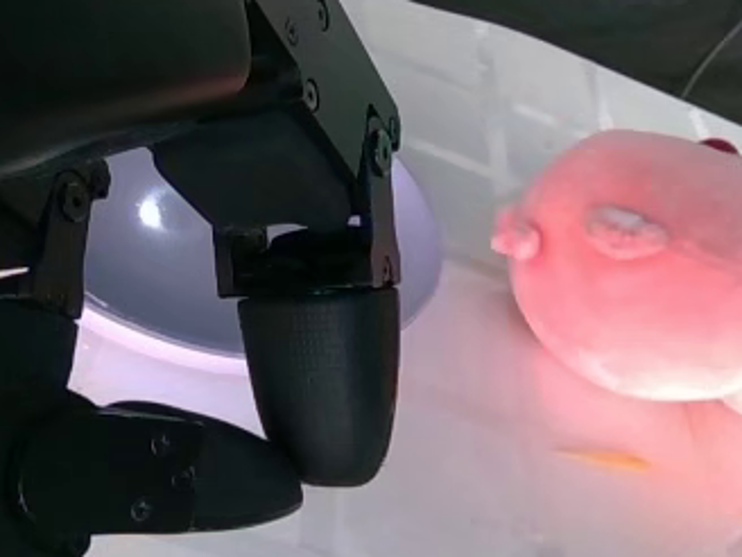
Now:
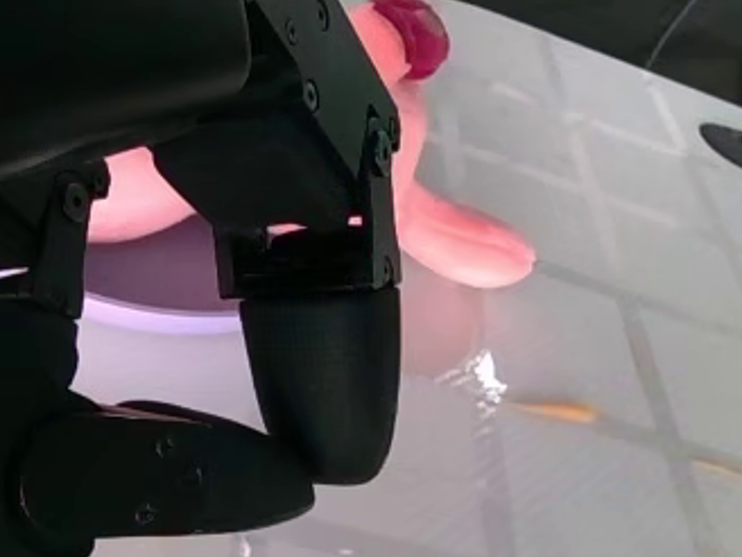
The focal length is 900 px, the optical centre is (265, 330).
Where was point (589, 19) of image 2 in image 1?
[627, 44]
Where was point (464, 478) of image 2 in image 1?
[520, 530]
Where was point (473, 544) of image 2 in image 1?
out of view
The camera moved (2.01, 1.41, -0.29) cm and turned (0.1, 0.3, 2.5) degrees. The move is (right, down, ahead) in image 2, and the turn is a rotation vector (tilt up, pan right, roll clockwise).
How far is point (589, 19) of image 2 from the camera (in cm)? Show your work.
Match in image 1: (627, 44)
Lens distortion: small
With the camera's turn undone = (627, 44) rotated by (-0.1, -0.3, -2.5) degrees = (609, 31)
Parallax in x = 609 - 589 = 20 px
Pixels from centre = 609 - 265 = 344 px
Depth = (focal length * move right - pixels from centre * move ahead) / parallax = (900 * 2.01 - 344 * (-0.29)) / 20 = (1809 - (-99.76)) / 20 = 1908.76 / 20 = 95.4 cm
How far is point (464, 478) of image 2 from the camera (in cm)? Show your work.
Match in image 1: (520, 530)
Lens distortion: small
With the camera's turn undone = (520, 530) rotated by (-0.1, -0.3, -2.5) degrees = (524, 520)
Parallax in x = 524 - 464 = 60 px
Pixels from centre = 524 - 265 = 259 px
Depth = (focal length * move right - pixels from centre * move ahead) / parallax = (900 * 2.01 - 259 * (-0.29)) / 60 = (1809 - (-75.11)) / 60 = 1884.11 / 60 = 31.4 cm
